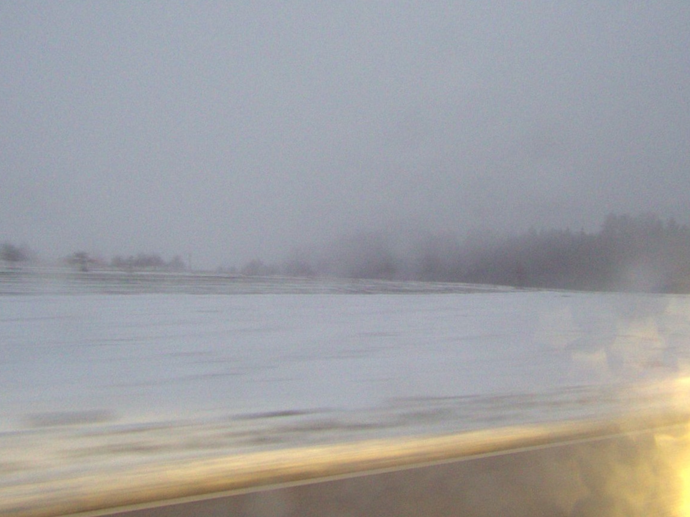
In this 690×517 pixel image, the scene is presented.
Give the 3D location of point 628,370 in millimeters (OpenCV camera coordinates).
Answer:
(6346, 2424, 13169)

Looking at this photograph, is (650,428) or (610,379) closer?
(650,428)

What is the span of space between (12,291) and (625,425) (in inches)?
1057

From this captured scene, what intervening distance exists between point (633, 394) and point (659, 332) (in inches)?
359

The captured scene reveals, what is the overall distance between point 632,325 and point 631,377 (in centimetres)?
1040

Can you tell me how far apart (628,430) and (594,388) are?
15.2 ft

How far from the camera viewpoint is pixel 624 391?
11399 mm

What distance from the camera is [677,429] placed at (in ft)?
23.1

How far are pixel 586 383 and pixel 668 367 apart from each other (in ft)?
12.7

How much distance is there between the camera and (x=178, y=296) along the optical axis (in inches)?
1123

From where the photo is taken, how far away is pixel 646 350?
1543 cm

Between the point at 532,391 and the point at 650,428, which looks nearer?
the point at 650,428

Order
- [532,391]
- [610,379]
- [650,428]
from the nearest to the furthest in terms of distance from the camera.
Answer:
[650,428] → [532,391] → [610,379]

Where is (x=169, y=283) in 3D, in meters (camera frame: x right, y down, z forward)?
(-12.15, 1.71, 40.81)

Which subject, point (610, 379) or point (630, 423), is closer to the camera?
point (630, 423)

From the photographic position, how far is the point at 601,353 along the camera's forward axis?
1446cm

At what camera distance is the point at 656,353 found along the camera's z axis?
15.1m

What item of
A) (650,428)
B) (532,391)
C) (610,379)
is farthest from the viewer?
(610,379)

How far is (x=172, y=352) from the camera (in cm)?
1144

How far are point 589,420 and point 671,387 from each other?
6176 mm

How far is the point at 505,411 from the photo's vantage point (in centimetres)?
955

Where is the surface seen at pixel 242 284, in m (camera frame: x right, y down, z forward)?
(-8.08, 2.03, 46.36)

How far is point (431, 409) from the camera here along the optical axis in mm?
9228
